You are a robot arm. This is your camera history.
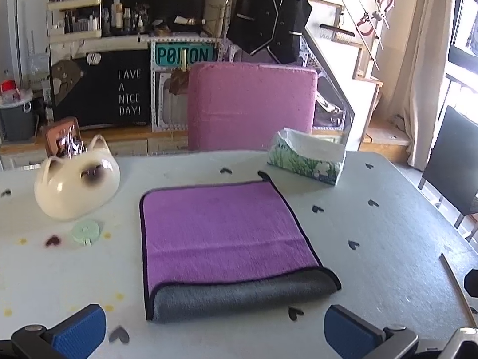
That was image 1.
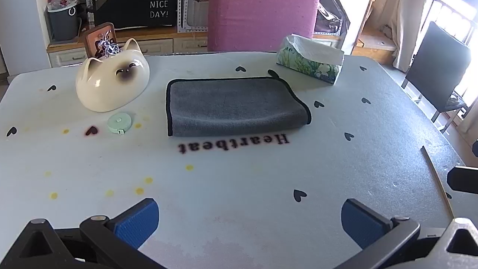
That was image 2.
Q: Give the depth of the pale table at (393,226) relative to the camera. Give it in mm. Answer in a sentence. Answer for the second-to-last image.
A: The pale table at (393,226) sits about 647 mm away.
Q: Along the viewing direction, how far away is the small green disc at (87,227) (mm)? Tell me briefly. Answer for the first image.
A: Somewhere near 555 mm.
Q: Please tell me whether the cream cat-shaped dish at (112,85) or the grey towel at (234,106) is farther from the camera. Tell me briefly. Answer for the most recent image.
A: The grey towel, I'd say.
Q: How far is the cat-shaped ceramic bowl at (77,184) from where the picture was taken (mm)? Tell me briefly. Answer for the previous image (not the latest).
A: Around 549 mm.
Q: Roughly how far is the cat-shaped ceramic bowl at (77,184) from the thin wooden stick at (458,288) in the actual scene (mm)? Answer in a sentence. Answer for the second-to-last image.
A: It comes to 749 mm.
